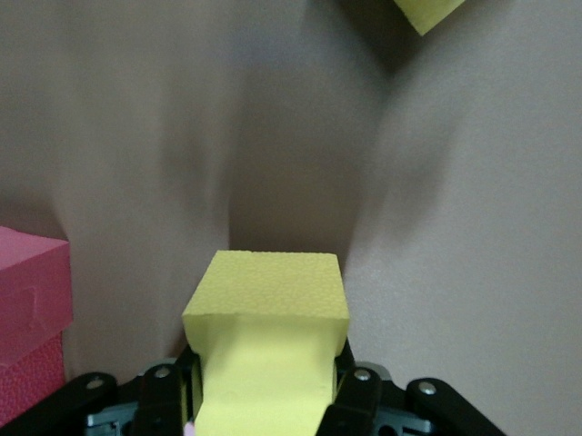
<question>Of the two, the yellow block at pixel (265, 304) and the pink block at pixel (32, 309), which is closest to the camera?</question>
<answer>The yellow block</answer>
<question>Distance, the point at (546, 215) to the pink block at pixel (32, 309)?</question>
<answer>27.9 centimeters</answer>
<question>Which is at less depth: the point at (65, 278) or the point at (538, 96)?</question>
<answer>The point at (538, 96)</answer>
<question>Need depth of the point at (421, 313) from the camera.</question>
<answer>19.2 centimeters</answer>
<question>How far do you reckon the point at (549, 53) is from the yellow block at pixel (265, 304)?</question>
<answer>15.9 centimeters</answer>
<question>What distance is the point at (549, 53) from the camera at?</question>
<answer>15.0 centimeters</answer>
<question>Camera-to-point at (74, 36) range?</question>
<answer>18.3 centimeters</answer>
